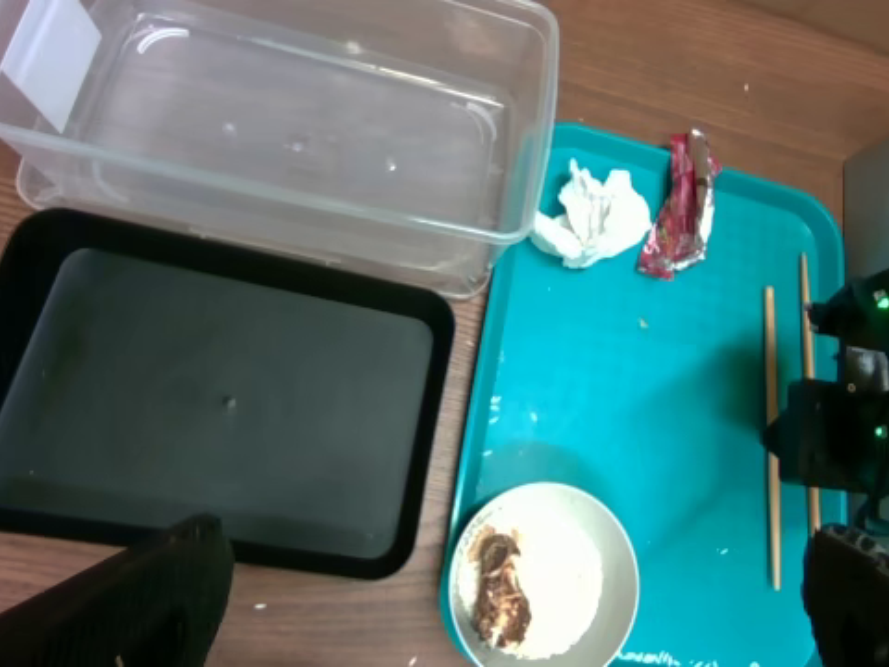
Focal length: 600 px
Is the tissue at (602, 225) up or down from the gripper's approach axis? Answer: For pointing at the tissue at (602, 225), the required vertical shift in the gripper frame is down.
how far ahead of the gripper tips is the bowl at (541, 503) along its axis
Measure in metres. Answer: About 0.248 m along the axis.
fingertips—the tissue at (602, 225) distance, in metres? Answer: Around 0.388 m to the tissue at (602, 225).
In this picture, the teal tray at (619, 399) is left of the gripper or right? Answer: Right, that's it.
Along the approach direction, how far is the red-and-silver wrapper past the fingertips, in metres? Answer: 0.394 m or so.
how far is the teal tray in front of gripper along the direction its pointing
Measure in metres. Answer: Close to 0.320 m.
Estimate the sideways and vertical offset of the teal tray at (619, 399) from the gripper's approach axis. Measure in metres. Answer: The gripper should go 0.075 m right and 0.173 m down.
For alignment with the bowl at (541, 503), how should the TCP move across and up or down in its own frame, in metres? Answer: To center the bowl at (541, 503) on the tool axis, the gripper moves 0.014 m right and 0.211 m down.
